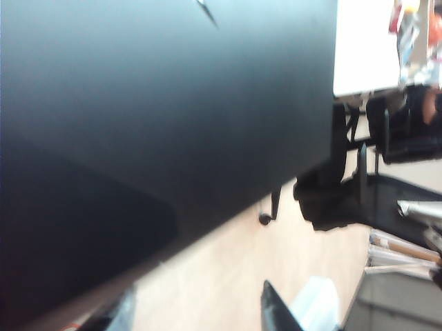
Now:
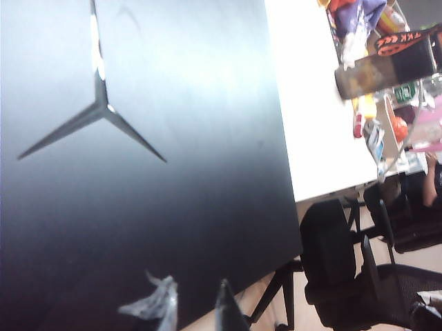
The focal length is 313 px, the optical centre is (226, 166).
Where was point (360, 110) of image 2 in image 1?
[402, 2]
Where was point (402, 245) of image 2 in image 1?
[392, 158]
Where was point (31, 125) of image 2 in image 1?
out of view
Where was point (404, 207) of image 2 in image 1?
[404, 120]
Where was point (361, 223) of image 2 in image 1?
[356, 133]
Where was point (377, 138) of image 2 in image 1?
[410, 38]
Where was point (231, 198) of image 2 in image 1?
[277, 82]
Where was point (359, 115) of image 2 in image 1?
[399, 6]
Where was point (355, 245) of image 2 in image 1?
[348, 152]
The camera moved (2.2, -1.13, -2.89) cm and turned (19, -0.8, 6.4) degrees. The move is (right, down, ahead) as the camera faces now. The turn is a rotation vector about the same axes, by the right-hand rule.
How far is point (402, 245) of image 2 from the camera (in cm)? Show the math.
In image 1: (392, 158)
Lens distortion: small
With the camera's turn undone = (392, 158) rotated by (-19, 0.8, -6.4) degrees = (408, 245)
Disparity in x = 408 − 402 = 6 px, too small to triangulate
Estimated depth ≈ 263.1 cm
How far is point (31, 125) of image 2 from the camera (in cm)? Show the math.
In image 1: out of view, so can't triangulate
Estimated depth ≈ 10.2 cm
